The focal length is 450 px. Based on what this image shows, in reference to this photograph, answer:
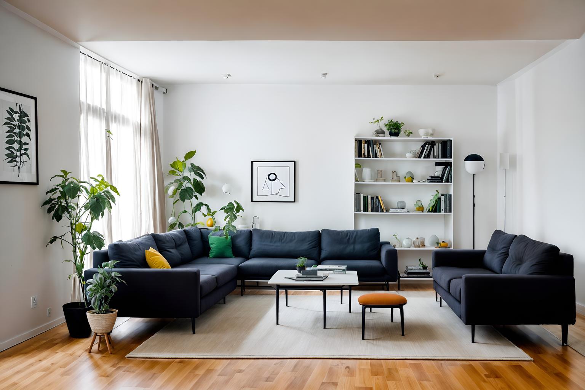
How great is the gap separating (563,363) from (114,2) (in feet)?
15.3

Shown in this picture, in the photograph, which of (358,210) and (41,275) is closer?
(41,275)

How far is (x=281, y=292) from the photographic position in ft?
20.6

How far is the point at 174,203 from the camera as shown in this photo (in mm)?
6863

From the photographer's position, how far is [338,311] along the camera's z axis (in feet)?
16.8

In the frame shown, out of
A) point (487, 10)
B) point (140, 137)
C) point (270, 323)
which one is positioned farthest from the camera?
point (140, 137)

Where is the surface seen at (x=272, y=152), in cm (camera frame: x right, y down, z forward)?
(-33, -68, 716)

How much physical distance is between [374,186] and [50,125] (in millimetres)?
4614

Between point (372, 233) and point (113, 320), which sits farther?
point (372, 233)

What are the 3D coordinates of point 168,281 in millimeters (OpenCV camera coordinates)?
(-1176, 822, 4250)

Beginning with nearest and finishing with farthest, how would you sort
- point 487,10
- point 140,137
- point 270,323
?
point 487,10 < point 270,323 < point 140,137

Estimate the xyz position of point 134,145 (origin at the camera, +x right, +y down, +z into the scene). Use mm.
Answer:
(-2220, -694, 6301)

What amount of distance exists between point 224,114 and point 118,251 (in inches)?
132

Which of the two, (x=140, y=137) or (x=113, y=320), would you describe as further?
(x=140, y=137)

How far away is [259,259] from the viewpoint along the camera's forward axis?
6.24 meters

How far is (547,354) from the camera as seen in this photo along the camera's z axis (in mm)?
3770

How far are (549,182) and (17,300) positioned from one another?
598 centimetres

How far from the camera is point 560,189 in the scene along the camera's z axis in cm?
532

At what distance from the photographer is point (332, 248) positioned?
6.50 metres

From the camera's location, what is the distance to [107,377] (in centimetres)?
331

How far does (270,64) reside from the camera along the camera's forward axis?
590 cm

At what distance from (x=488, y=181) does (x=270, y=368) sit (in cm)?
505

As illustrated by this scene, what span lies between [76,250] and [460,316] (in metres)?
3.85
